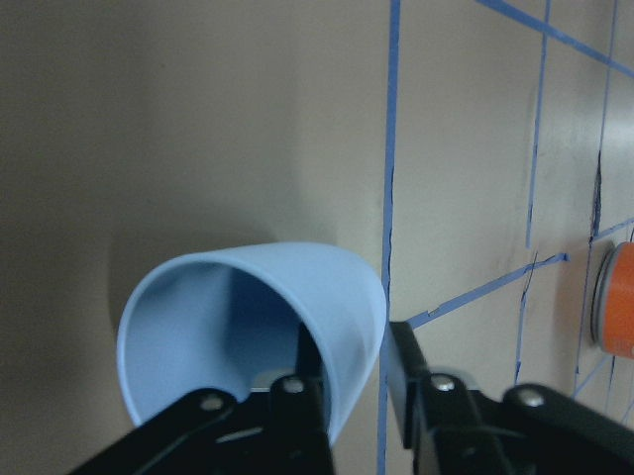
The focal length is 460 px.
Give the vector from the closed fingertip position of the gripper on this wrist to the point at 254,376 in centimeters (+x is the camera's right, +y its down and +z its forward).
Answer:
(-4.3, 2.5, 4.9)

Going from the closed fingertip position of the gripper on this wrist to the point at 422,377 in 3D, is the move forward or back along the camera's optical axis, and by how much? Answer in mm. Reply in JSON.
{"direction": "back", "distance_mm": 41}

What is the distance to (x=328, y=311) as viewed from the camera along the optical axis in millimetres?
150

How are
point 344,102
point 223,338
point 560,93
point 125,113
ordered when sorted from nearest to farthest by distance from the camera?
point 125,113
point 223,338
point 344,102
point 560,93

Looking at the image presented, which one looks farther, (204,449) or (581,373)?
(581,373)

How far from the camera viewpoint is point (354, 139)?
0.266 meters

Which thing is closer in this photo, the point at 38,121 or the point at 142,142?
the point at 38,121

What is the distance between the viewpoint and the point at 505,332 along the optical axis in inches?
18.35

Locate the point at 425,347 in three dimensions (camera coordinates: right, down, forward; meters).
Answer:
(0.077, 0.086, 0.355)

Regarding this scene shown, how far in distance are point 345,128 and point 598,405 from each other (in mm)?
811

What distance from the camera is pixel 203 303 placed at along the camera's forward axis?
188mm

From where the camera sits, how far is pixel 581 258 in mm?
623

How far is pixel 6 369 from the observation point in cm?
15.6

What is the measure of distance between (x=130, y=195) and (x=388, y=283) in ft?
0.594

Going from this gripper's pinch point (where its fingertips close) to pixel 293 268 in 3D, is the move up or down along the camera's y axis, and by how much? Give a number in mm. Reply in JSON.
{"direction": "up", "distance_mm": 27}

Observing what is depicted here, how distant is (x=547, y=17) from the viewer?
17.27 inches

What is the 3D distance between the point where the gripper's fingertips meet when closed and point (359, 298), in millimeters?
27

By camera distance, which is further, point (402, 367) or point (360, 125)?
point (360, 125)

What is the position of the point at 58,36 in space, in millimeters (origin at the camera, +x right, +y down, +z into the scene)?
(-89, -67, 155)

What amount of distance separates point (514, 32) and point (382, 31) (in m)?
0.186

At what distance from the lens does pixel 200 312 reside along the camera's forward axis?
18.8 cm

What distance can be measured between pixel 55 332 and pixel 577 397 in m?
0.747

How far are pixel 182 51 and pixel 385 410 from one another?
0.854ft

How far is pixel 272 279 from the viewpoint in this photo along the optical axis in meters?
0.145

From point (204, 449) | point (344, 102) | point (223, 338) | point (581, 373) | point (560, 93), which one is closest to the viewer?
point (204, 449)

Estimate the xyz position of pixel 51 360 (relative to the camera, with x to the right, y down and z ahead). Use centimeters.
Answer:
(-9.8, 4.5, 16.6)

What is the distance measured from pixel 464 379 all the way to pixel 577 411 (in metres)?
0.025
